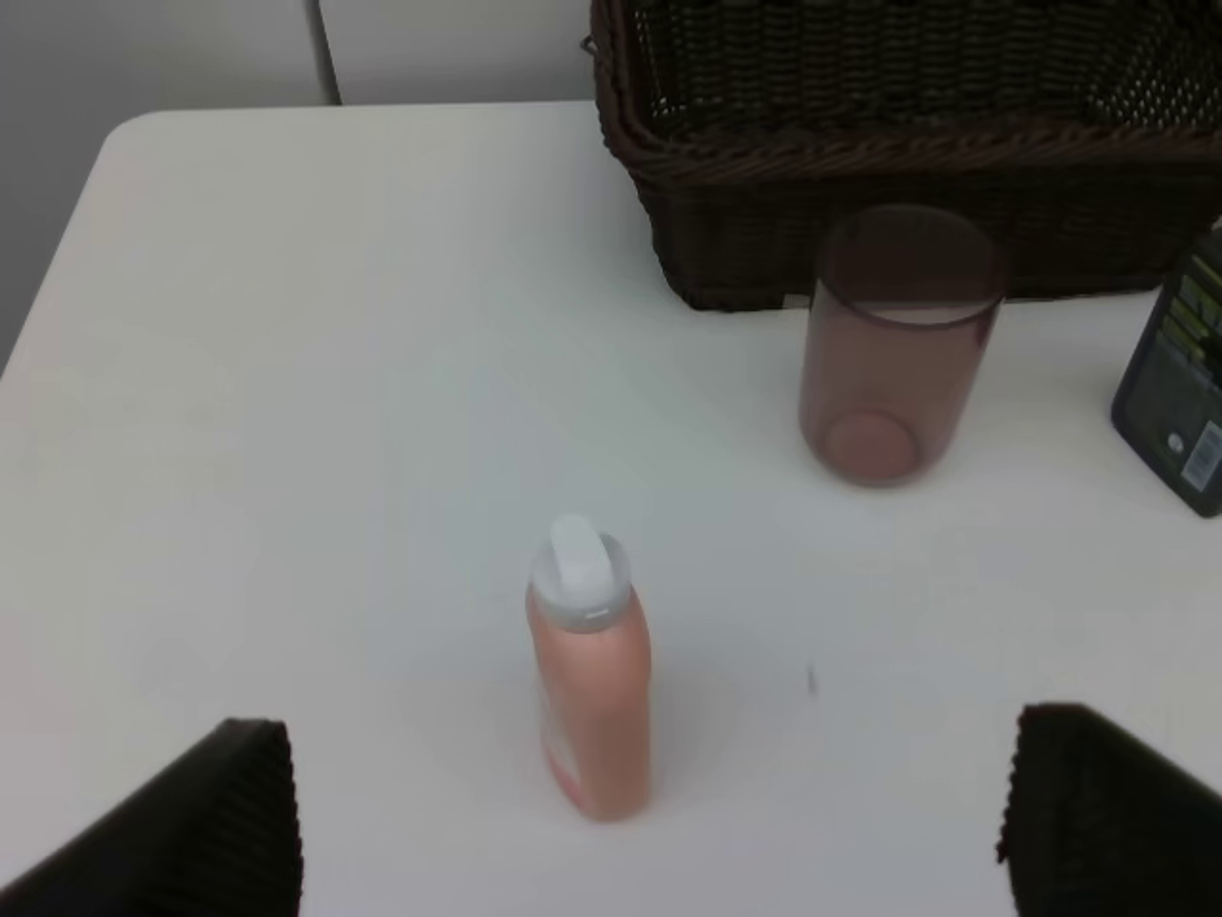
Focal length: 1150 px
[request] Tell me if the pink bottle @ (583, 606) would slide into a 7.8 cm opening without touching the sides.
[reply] Yes
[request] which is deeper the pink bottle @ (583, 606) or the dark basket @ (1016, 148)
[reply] Looks like the dark basket.
